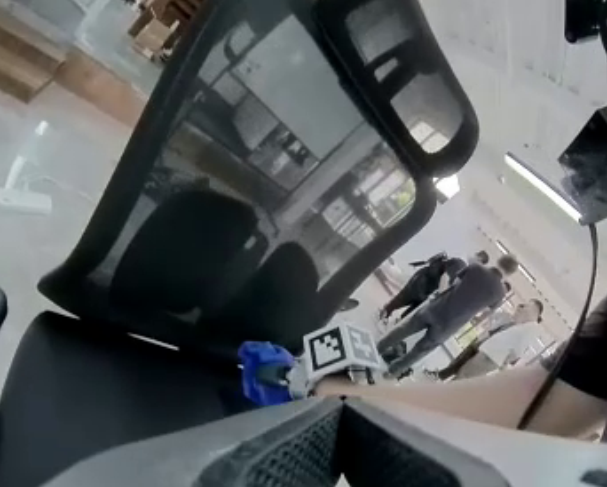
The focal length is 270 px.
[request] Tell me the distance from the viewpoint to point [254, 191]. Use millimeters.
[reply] Approx. 388 millimeters
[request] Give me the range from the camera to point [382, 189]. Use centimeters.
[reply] Approx. 47.7 centimeters
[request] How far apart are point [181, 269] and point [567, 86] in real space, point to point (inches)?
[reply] Approx. 117.9 inches
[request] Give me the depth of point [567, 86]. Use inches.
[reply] Approx. 58.8 inches
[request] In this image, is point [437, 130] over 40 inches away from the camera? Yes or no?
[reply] No
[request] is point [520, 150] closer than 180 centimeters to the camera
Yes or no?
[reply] No
